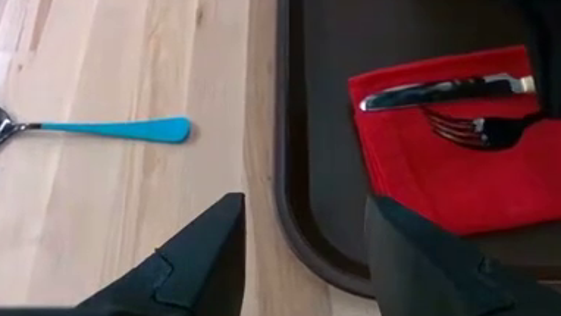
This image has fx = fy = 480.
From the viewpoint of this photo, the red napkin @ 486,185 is 0.29 meters away.
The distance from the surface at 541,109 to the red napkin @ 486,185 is 0.05 meters.
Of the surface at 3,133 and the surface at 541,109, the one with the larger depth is the surface at 3,133.
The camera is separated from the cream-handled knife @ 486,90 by 0.31 meters.
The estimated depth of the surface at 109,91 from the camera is 0.36 meters.
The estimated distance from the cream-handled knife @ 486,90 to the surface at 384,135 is 0.08 meters.
